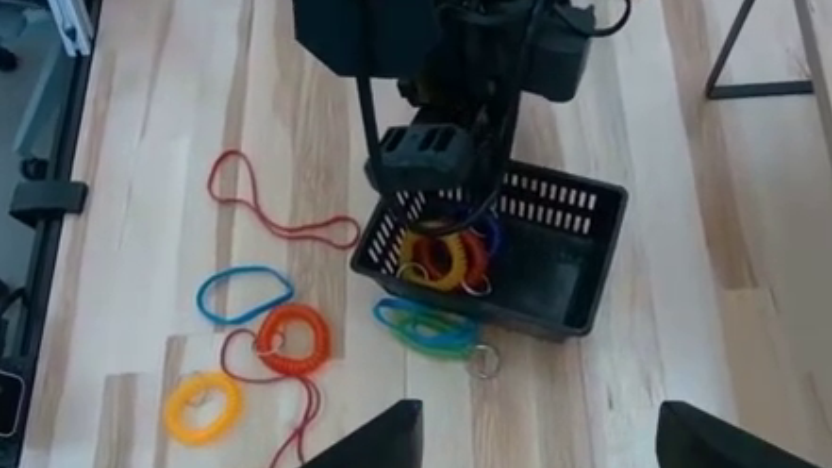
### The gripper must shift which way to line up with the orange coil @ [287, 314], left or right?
left

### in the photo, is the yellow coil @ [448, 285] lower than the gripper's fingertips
nope

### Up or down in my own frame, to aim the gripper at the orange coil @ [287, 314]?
down

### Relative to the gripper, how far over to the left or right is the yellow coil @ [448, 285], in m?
left by 0.036 m

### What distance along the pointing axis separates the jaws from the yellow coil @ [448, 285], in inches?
12.0 in

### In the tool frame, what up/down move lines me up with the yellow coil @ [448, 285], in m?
down by 0.070 m

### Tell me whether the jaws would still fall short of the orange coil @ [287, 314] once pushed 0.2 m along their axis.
yep

